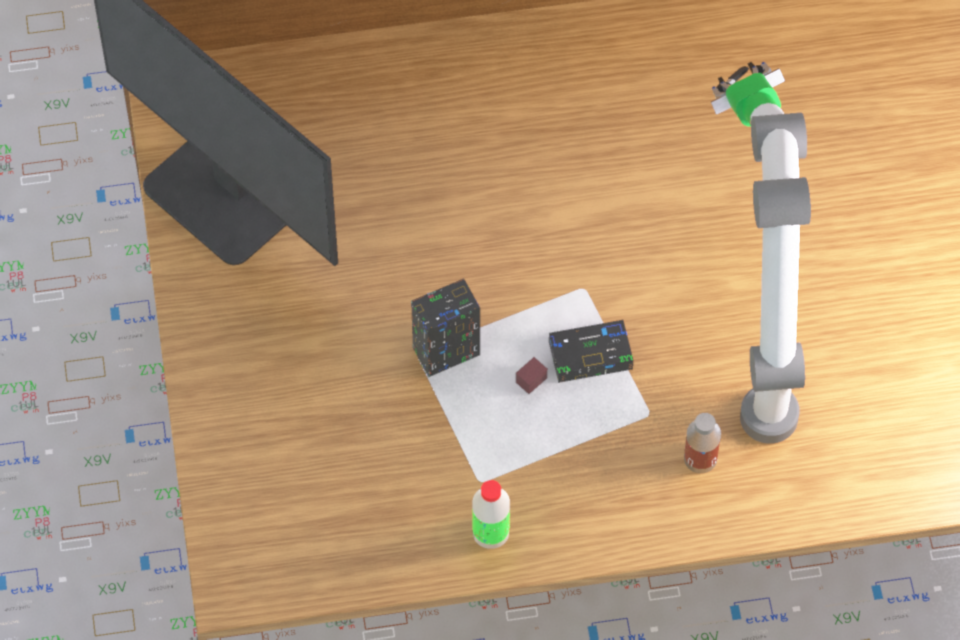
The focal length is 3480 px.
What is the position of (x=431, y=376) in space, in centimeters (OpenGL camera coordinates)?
(-7.4, -8.6, -530.1)

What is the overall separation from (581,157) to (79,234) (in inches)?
46.78

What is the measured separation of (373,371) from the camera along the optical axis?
5.306m

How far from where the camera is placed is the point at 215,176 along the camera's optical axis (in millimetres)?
5442

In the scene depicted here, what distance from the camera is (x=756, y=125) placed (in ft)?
16.607

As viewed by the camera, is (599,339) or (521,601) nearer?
(599,339)

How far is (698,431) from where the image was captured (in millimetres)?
5131

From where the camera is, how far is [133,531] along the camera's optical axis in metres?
5.996

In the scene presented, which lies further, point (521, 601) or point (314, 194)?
point (521, 601)

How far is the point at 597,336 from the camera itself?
17.379 feet

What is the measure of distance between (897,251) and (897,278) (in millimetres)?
48

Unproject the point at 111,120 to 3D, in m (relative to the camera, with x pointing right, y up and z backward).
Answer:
(-0.677, 0.366, -6.390)

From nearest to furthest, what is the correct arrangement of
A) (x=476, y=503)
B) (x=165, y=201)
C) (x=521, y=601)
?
(x=476, y=503) < (x=165, y=201) < (x=521, y=601)

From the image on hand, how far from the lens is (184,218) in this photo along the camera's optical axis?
542.2cm

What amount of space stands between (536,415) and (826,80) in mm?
760

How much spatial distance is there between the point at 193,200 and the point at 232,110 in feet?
1.036

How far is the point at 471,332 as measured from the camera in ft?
17.187
